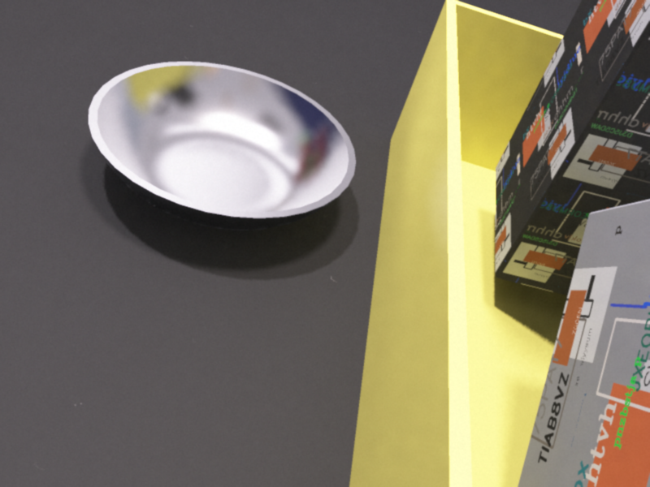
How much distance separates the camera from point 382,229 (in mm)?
283

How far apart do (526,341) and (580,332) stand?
81mm

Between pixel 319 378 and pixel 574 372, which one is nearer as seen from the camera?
pixel 574 372

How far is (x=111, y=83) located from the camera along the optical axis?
0.882 ft

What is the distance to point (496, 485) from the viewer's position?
206 millimetres

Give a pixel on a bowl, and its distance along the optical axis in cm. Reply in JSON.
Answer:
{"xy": [221, 144], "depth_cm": 29.6}

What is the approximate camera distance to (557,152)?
22.1 cm

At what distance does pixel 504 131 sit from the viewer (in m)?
0.330

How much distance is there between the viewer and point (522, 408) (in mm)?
231

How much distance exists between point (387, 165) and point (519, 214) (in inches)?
3.72

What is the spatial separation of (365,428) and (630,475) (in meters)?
0.078

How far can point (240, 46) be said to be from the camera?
377 mm

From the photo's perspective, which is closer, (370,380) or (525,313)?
(370,380)

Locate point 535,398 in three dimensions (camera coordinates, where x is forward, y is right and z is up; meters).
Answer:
(0.236, 0.072, -0.053)

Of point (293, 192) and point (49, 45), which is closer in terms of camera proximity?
point (293, 192)

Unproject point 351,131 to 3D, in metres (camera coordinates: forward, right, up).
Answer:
(0.341, 0.013, 0.055)

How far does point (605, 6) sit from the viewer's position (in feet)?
0.693

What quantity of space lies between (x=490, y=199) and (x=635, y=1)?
143 mm
